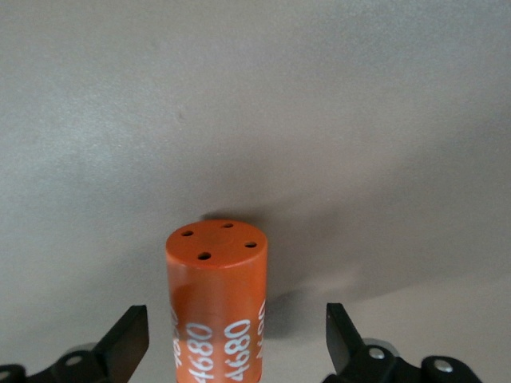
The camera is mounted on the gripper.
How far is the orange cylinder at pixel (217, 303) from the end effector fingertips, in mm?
about 42 mm
